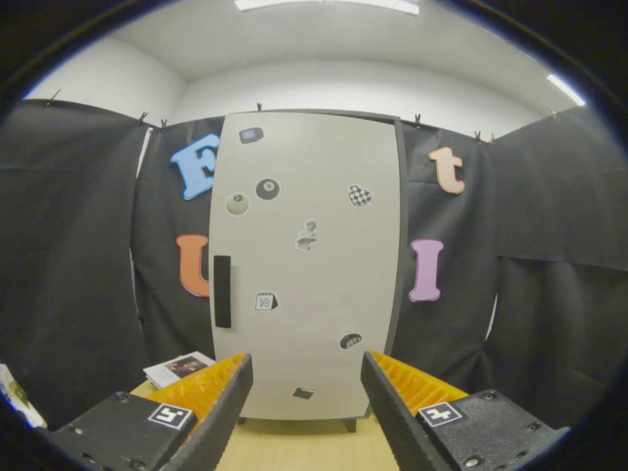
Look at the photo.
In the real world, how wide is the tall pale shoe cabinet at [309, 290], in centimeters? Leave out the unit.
37.2
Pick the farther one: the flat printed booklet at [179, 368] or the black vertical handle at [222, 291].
flat printed booklet
